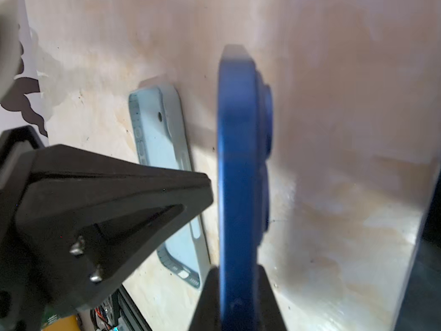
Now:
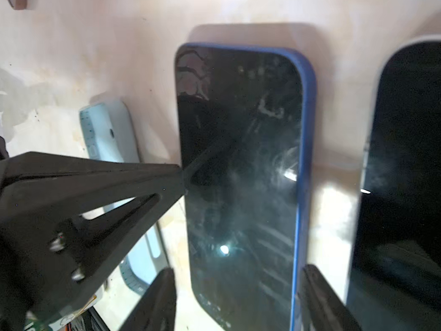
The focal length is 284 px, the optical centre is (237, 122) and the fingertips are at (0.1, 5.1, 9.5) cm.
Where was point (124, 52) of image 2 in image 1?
[180, 38]
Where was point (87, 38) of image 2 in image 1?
[142, 24]
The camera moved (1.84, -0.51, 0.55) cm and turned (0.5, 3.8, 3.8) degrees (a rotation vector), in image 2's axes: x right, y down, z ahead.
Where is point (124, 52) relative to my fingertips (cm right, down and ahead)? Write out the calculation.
Same point in image 1: (180, 38)
Lens distortion: small
Without the rotation = (180, 38) rotated by (-0.5, -3.8, -3.8) degrees = (155, 44)
Parallax in x = 155 − 124 = 31 px
Pixels from centre = 155 − 237 = -82 px
Depth = (focal length × move right − pixels from centre × move ahead) ÷ parallax = (284 × 1.84 − (-82) × 0.55) ÷ 31 = (522.56 − (-45.1)) ÷ 31 = 567.66 ÷ 31 = 18.3 cm
Right of the camera ≈ -7.3 cm
Down from the camera ≈ -4.2 cm
Offset = (right, down, depth) − fingertips = (-7.3, -4.2, 18.3) − (0.1, 5.1, 9.5) = (-7.4, -9.3, 8.8) cm
Between the fingers? no
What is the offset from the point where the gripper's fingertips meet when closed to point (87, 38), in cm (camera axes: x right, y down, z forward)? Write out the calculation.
Same point in image 1: (142, 24)
Lens distortion: small
Without the rotation = (142, 24) rotated by (-0.5, -3.8, -3.8) degrees = (114, 32)
Parallax in x = 114 − 87 = 27 px
Pixels from centre = 114 − 237 = -123 px
Depth = (focal length × move right − pixels from centre × move ahead) ÷ parallax = (284 × 1.84 − (-123) × 0.55) ÷ 27 = (522.56 − (-67.65)) ÷ 27 = 590.21 ÷ 27 = 21.9 cm
Right of the camera ≈ -11.6 cm
Down from the camera ≈ -6.0 cm
Offset = (right, down, depth) − fingertips = (-11.6, -6.0, 21.9) − (0.1, 5.1, 9.5) = (-11.7, -11.1, 12.4) cm
Between the fingers? no
